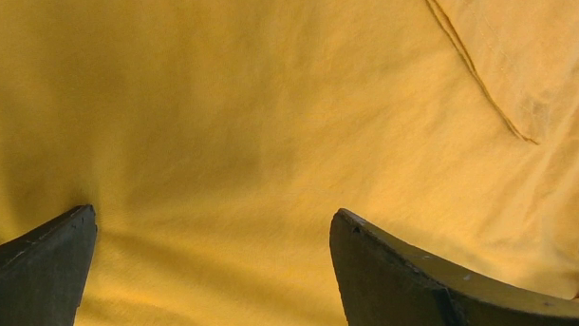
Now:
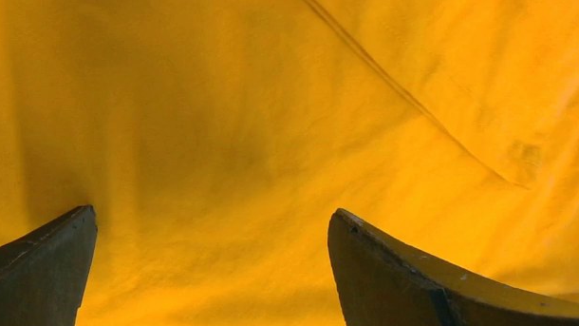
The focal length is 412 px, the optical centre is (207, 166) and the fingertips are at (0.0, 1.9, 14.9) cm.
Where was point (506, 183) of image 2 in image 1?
[517, 139]
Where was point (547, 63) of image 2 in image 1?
[563, 17]
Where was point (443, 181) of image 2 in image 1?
[462, 127]
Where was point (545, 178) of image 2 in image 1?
[550, 139]
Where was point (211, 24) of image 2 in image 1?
out of view
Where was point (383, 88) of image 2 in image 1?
[424, 13]
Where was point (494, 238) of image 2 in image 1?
[499, 198]
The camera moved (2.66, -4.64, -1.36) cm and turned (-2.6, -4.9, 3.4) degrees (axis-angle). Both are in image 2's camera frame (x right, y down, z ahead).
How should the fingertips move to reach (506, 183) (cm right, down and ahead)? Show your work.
Same point in image 1: (517, 139)
Lens distortion: small
Corrected for the turn = (517, 139) rotated by (2.6, 4.9, -3.4) degrees = (575, 97)
Disparity in y = 97 - 183 = -86 px
Pixels from centre = 97 - 166 = -69 px
Depth = (focal length · move down - pixels from centre · move ahead) / disparity = (412 · (-4.64) - (-69) · (-1.36)) / (-86) = (-1911.68 - 93.84) / (-86) = -2005.52 / (-86) = 23.3 cm
Right of the camera ≈ 17.2 cm
Down from the camera ≈ 1.0 cm
Offset = (right, down, depth) - fingertips = (17.2, 1.0, 23.3) - (0.0, 1.9, 14.9) = (17.2, -0.9, 8.4) cm
Would closing now pinch that exact spot? no
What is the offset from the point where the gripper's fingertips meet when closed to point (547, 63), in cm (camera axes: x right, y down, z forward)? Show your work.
Same point in image 1: (563, 17)
Lens distortion: small
Corrected for the turn = (563, 17) rotated by (2.6, 4.9, -3.4) degrees = (626, -42)
Disparity in y = -42 - 63 = -105 px
Pixels from centre = -42 - 166 = -208 px
Depth = (focal length · move down - pixels from centre · move ahead) / disparity = (412 · (-4.64) - (-208) · (-1.36)) / (-105) = (-1911.68 - 282.88) / (-105) = -2194.56 / (-105) = 20.9 cm
Right of the camera ≈ 17.5 cm
Down from the camera ≈ -5.3 cm
Offset = (right, down, depth) - fingertips = (17.5, -5.3, 20.9) - (0.0, 1.9, 14.9) = (17.5, -7.2, 6.0) cm
Would closing now pinch that exact spot? no
